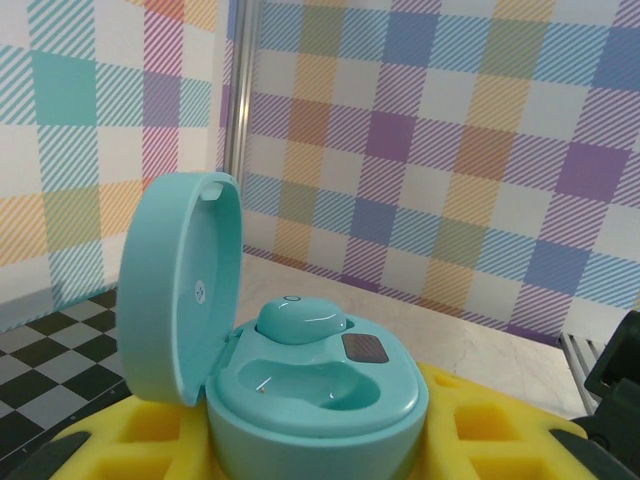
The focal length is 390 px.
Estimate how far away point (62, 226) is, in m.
0.561
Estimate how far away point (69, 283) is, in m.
0.593
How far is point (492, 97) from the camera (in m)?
0.690
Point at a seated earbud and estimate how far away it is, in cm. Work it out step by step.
Location: (301, 320)
Opposite edges: (257, 320), (346, 320)
Apparent span = 346 − 257 = 89 px
Actual span ≈ 2.0 cm
Depth = focal length × actual span ÷ apparent span = 390 × 2.0 ÷ 89 = 8.8 cm
